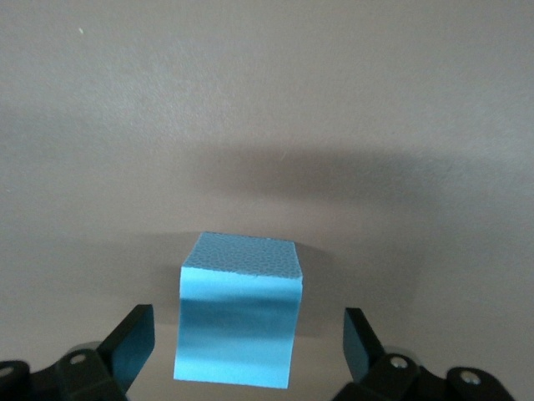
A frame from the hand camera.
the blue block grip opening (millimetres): 53
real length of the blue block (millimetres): 77
